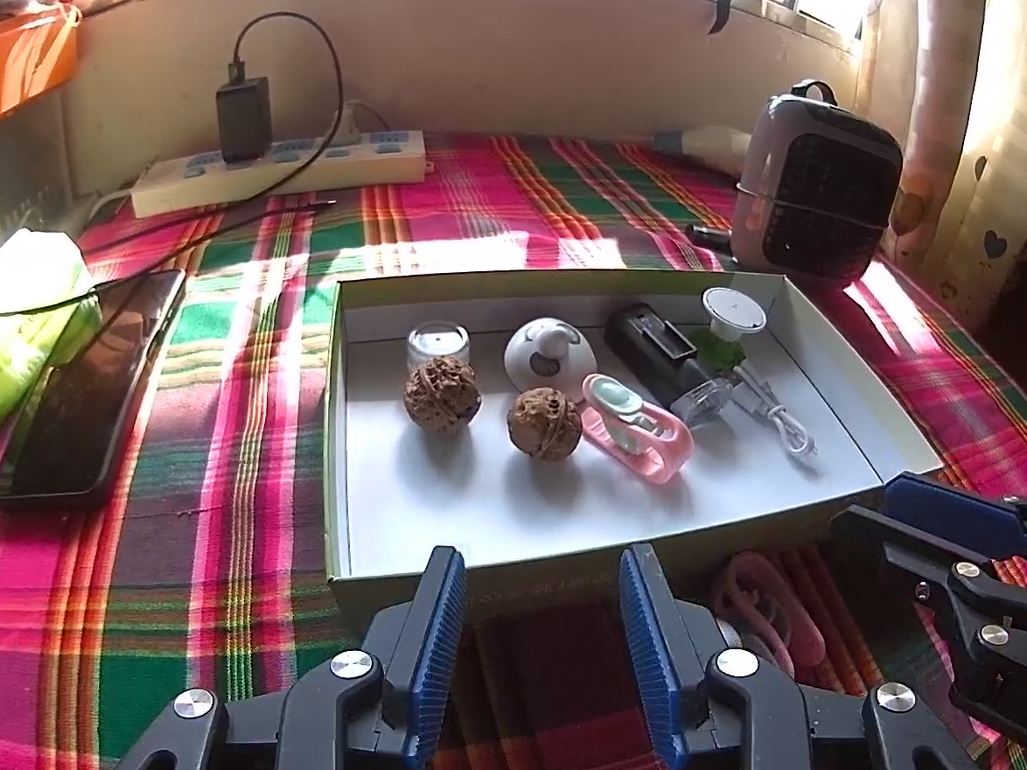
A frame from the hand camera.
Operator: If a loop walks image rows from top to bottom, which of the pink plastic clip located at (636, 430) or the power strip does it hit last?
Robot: the pink plastic clip
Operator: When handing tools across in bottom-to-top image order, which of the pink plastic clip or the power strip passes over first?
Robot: the pink plastic clip
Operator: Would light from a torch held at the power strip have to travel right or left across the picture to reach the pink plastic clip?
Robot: right
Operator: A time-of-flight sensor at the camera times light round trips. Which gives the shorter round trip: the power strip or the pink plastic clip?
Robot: the pink plastic clip
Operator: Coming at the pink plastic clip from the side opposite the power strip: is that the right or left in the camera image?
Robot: right
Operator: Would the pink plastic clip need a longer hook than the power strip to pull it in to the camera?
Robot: no
